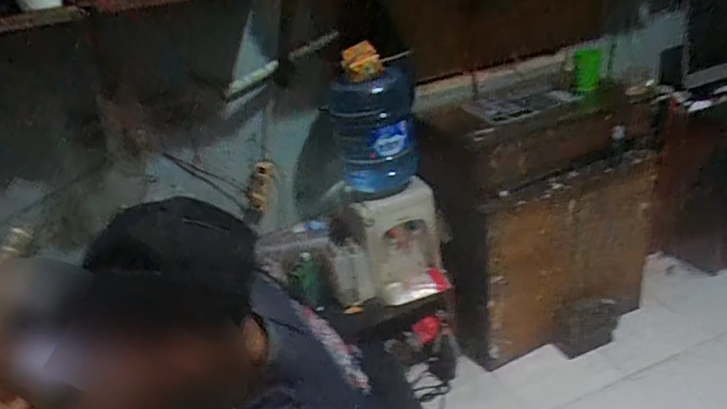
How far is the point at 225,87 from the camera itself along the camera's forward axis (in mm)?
1707

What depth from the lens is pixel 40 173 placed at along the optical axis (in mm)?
1584

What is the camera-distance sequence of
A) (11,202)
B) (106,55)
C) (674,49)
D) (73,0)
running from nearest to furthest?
(73,0) → (106,55) → (11,202) → (674,49)

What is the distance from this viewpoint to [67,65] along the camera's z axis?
138.4 centimetres

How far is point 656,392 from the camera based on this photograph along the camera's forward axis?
177.6 centimetres

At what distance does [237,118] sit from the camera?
5.826 ft

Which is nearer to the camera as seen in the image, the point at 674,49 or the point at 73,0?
the point at 73,0

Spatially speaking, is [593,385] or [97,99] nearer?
[97,99]

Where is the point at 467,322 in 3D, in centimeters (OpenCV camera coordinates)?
(38.5, 43.8, 195.6)

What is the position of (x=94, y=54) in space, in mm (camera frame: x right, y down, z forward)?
(-717, -399, 1403)

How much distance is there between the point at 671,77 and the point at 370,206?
1.324 m

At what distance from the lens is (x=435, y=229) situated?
6.139ft

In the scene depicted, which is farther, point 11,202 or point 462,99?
point 462,99

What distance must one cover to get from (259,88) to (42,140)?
2.134 feet

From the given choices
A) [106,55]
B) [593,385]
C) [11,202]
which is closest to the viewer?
[106,55]

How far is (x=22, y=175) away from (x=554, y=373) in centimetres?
185.4

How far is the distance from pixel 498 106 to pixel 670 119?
79.3 cm

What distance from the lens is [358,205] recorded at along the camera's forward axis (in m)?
1.772

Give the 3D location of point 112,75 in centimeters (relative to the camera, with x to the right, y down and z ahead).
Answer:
(-71.0, -36.5, 149.0)

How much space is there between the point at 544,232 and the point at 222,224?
3.777 ft

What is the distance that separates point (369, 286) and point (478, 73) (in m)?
0.873

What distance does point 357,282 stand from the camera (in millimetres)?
1793

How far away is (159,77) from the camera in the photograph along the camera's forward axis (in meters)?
1.558
